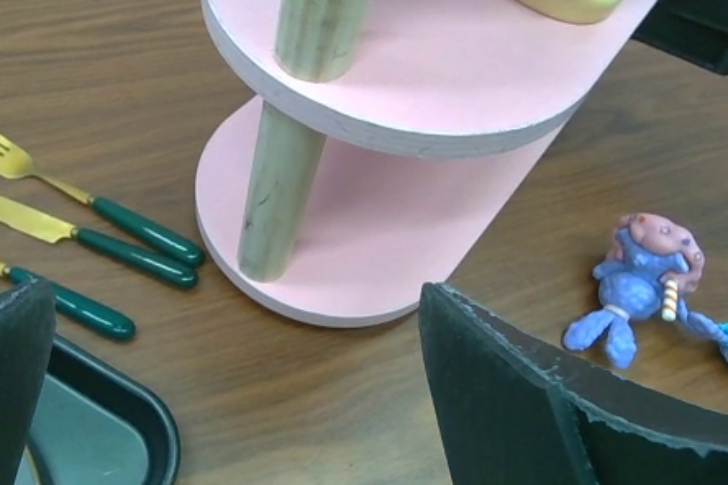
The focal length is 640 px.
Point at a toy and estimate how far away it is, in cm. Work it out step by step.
Position in the image: (656, 251)
Edges: (610, 359), (673, 222)
Size in pixels = sqrt((673 - 610)^2 + (359 - 222)^2) = 151 px
Actual size ≈ 9.1 cm
Depth = focal length * actual size / size in pixels = 640 * 9.1 / 151 = 38.6 cm
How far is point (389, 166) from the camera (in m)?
0.43
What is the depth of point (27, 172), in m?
0.42
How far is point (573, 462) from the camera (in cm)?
7.7
